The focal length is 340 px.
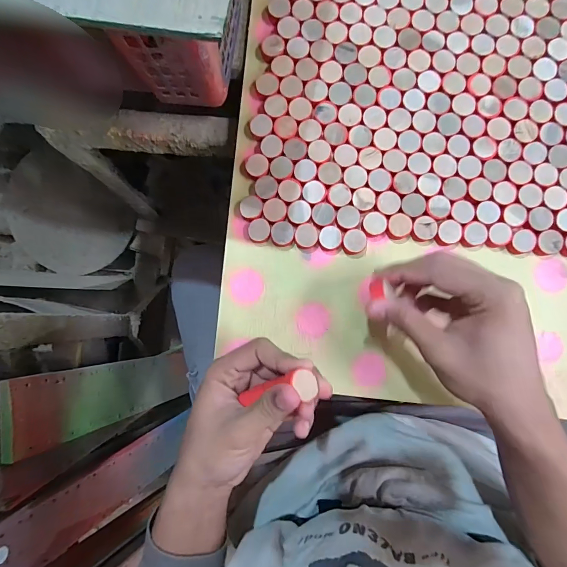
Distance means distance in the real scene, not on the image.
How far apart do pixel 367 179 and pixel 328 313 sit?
13.1 cm

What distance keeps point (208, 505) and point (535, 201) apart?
379 mm

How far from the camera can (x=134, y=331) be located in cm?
73.7

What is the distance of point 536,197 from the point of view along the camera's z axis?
1.049 feet

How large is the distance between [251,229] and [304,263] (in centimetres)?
6.0

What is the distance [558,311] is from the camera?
0.323 meters

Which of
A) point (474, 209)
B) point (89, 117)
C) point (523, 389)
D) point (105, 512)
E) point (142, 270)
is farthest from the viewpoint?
point (142, 270)

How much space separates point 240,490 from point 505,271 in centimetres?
38.3

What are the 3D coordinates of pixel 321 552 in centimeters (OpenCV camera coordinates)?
(2.9, 20.3, 25.5)

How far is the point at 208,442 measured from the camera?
235 millimetres

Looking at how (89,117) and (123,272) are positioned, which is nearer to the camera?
(89,117)

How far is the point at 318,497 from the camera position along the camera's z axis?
0.369 metres

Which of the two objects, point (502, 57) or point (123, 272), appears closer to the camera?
point (502, 57)

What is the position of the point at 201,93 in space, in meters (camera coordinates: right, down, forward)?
(-0.077, -0.176, 0.323)

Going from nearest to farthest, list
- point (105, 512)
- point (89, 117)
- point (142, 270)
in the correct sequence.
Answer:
point (89, 117) → point (105, 512) → point (142, 270)

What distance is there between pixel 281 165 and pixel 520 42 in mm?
250

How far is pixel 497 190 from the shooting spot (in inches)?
12.64

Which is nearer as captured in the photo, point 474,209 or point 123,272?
point 474,209

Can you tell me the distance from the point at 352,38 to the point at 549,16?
18.2 cm

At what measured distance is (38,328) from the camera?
0.449 meters

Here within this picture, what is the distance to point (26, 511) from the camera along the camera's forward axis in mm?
413

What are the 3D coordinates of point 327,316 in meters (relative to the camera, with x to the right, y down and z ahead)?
(0.042, 0.032, 0.329)

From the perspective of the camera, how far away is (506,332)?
0.700 feet
